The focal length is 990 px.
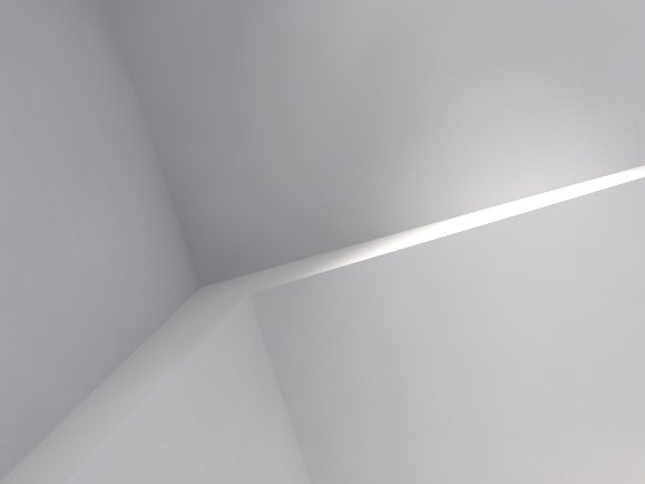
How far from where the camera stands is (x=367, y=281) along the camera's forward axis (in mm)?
2651

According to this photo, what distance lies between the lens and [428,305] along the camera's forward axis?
2656 mm

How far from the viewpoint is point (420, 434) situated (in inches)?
107

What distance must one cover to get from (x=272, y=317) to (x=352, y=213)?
1.33ft

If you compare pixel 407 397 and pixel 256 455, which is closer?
pixel 256 455

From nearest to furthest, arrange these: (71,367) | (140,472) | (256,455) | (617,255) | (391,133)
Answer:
1. (140,472)
2. (71,367)
3. (256,455)
4. (617,255)
5. (391,133)

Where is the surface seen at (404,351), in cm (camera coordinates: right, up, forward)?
(22, -30, 268)

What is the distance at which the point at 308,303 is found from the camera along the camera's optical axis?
8.76 ft

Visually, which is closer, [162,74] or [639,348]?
[639,348]

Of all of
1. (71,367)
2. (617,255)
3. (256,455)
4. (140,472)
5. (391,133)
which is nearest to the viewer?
(140,472)

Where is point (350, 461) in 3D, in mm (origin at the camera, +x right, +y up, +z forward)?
(77, -603, 2750)

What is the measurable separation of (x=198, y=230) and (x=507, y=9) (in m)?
1.09

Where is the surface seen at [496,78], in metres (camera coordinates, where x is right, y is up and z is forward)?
(0.48, 0.45, 2.72)

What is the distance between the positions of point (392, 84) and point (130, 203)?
2.62 ft

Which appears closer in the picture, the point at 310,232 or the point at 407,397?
the point at 407,397

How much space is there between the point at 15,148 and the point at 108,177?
446 mm

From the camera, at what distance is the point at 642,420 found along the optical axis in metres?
2.69

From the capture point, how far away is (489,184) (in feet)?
9.13

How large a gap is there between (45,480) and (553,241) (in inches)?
57.9

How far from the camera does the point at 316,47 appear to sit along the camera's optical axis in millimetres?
2774

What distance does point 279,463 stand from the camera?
2.58 m

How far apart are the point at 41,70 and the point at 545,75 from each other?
1328 mm

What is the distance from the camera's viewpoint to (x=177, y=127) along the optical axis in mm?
2891
